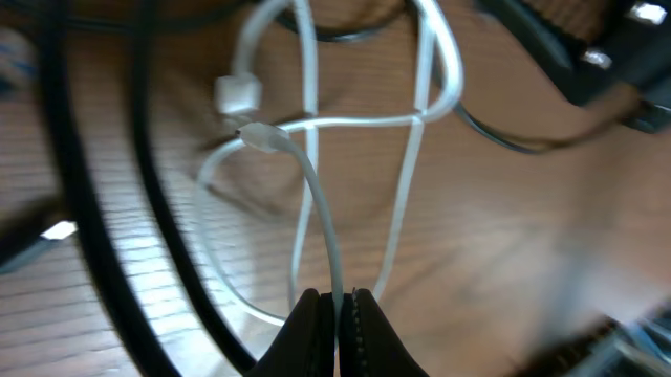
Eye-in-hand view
1. distance from the surface at x=583, y=297 to the surface at x=401, y=75?
A. 884 mm
B. 417 mm
B. 417 mm
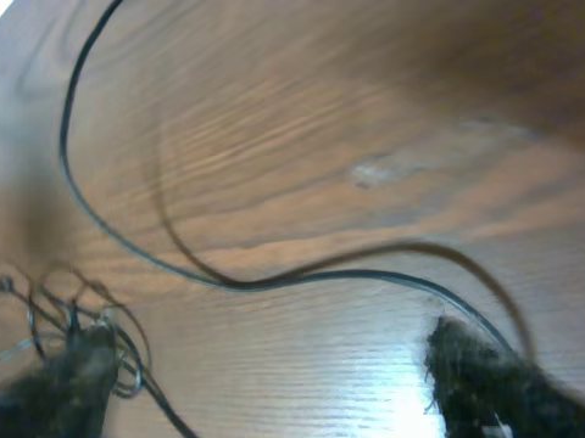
2. distance from the surface at x=218, y=340 to the surface at x=539, y=128?
A. 344 mm
B. 222 mm
B. 222 mm
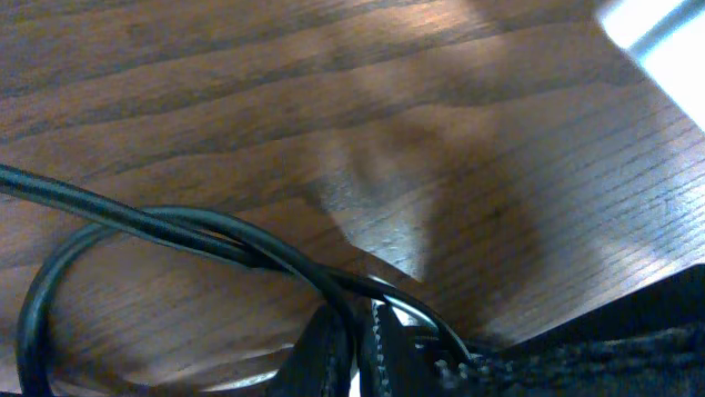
3. distance from the surface at x=483, y=325 to the surface at x=342, y=191?
A. 62 mm
B. 119 mm
A. 62 mm
